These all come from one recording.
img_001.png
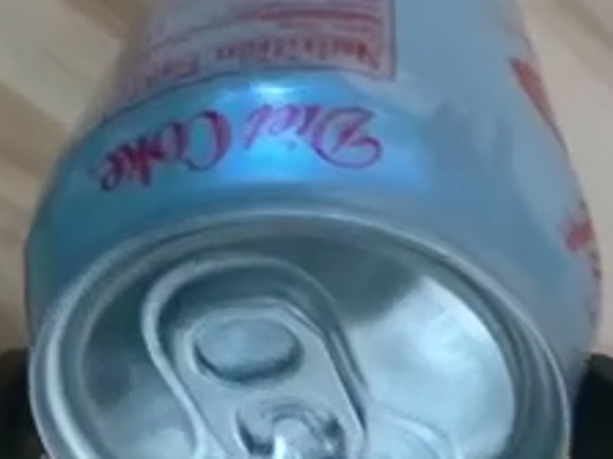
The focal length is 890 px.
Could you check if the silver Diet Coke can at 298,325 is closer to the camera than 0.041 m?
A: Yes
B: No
B
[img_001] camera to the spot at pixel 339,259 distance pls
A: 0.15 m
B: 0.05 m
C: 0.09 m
C
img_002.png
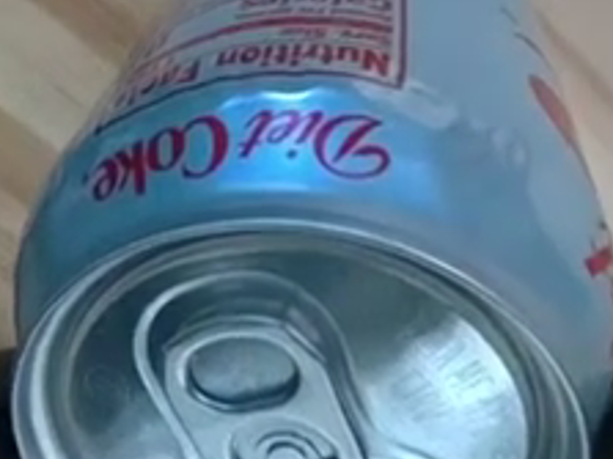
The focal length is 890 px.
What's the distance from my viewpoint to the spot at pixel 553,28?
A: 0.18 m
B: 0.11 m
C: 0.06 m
A
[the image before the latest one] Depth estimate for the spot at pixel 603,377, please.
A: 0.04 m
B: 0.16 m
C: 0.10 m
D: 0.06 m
C
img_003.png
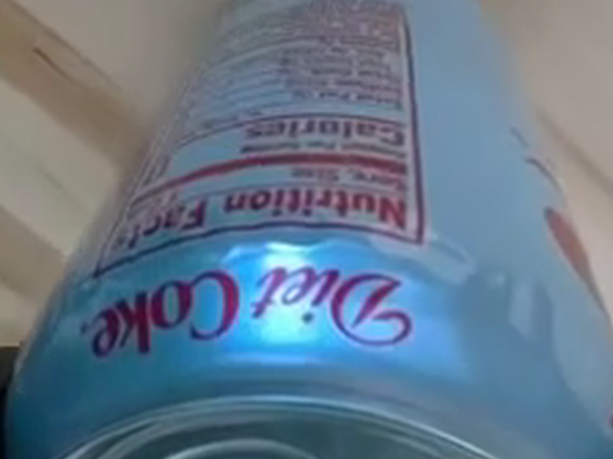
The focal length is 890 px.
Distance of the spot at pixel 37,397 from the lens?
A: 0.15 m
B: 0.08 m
B
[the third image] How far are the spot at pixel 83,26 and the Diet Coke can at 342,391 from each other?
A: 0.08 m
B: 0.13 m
B
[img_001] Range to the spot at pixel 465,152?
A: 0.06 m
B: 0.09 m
B
